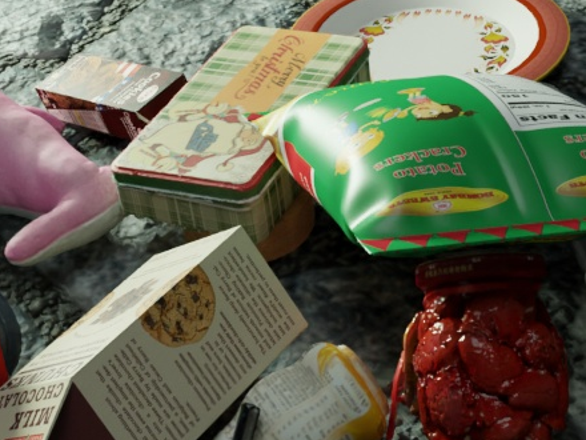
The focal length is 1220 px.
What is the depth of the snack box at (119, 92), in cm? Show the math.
Opposite edges: (38, 82), (163, 108)
True size ≈ 9.9 cm
Apparent size = √((163 − 38)² + (108 − 82)²) = 128 px
Distance = focal length × true size ÷ apparent size = 1220 × 9.9 ÷ 128 = 94.4 cm
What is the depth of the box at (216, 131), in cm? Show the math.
Opposite edges: (280, 28), (193, 231)
True size ≈ 15.6 cm
Apparent size = √((280 − 193)² + (231 − 28)²) = 221 px
Distance = focal length × true size ÷ apparent size = 1220 × 15.6 ÷ 221 = 86.1 cm
